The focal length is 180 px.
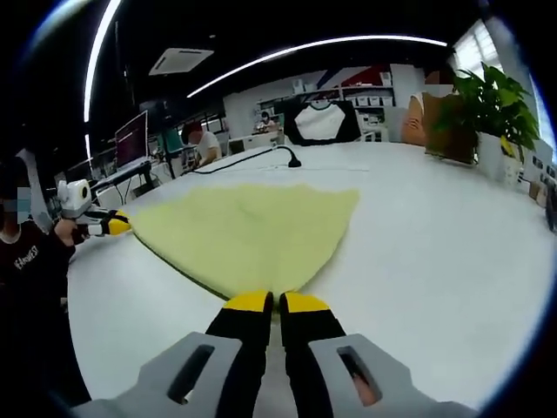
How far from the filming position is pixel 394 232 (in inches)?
6.79

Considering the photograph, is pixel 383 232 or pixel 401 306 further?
pixel 383 232

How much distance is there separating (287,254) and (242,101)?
6614mm

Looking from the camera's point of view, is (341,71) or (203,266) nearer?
(203,266)

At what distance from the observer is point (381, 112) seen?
3569 millimetres

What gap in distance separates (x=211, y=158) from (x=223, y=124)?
15.698 ft

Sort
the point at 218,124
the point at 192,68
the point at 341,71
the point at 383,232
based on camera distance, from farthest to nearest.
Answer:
1. the point at 218,124
2. the point at 341,71
3. the point at 192,68
4. the point at 383,232

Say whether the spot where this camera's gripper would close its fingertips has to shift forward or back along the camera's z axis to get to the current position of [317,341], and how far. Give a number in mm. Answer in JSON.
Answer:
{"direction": "back", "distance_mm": 73}

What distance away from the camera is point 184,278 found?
6.38 inches

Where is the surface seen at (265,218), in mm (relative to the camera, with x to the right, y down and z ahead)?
(-15, 13, 241)

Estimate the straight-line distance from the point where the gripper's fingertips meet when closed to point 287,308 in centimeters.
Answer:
4.3

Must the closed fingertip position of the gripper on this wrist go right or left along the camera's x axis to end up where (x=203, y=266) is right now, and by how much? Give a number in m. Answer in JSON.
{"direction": "left", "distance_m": 0.084}

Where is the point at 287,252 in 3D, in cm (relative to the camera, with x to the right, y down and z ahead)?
(1.0, 4.1, 16.5)

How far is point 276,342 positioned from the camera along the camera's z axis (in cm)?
9.4

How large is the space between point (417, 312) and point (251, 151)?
1.022m

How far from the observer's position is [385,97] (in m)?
3.380

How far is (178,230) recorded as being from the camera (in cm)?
24.8

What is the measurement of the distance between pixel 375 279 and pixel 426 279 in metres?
0.049

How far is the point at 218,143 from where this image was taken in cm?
222.6

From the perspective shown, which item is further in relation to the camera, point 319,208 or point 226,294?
point 319,208

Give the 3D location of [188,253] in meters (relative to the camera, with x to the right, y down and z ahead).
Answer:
(-0.101, 0.052, 0.189)

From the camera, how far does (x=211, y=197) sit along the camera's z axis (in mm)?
360

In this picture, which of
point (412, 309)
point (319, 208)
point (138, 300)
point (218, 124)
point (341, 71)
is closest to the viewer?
point (412, 309)

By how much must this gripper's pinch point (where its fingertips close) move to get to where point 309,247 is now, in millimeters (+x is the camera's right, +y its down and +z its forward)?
(19, -18, 40)

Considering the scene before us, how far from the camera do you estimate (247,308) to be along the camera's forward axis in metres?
0.084

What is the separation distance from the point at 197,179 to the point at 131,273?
46.6 centimetres

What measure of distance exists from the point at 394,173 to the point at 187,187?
22.01 inches
